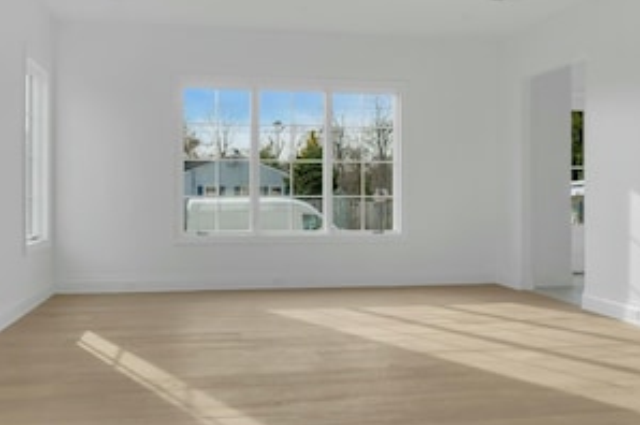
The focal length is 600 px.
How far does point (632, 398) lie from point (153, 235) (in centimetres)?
471

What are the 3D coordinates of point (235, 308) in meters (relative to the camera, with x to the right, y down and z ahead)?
(-0.78, 0.86, 5.45)

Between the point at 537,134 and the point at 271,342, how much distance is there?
4.11 meters

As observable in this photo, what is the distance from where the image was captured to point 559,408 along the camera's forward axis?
2939 mm

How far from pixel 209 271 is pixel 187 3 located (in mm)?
2773

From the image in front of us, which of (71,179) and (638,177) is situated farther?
(71,179)

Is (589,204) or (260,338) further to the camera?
(589,204)

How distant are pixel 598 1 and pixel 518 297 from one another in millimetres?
2908

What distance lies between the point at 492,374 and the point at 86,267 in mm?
4406

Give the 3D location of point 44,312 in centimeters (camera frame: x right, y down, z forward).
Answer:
(-241, 86, 520)

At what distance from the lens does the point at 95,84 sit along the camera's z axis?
20.1ft

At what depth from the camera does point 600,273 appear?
5.32 meters

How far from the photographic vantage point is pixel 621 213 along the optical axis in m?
5.00

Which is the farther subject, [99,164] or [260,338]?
[99,164]

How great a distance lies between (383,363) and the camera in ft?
12.1

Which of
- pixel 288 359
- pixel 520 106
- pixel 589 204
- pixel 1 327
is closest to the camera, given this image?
pixel 288 359

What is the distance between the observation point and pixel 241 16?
5.92 meters

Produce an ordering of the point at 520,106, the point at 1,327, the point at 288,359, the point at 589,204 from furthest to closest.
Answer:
the point at 520,106 → the point at 589,204 → the point at 1,327 → the point at 288,359

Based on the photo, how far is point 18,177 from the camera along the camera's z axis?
4743 millimetres

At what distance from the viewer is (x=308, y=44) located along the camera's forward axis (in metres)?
6.61

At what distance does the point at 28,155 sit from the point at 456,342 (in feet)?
13.3

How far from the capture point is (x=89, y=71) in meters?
6.12

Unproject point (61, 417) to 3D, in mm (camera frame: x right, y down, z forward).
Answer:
(-1192, 938, 2761)
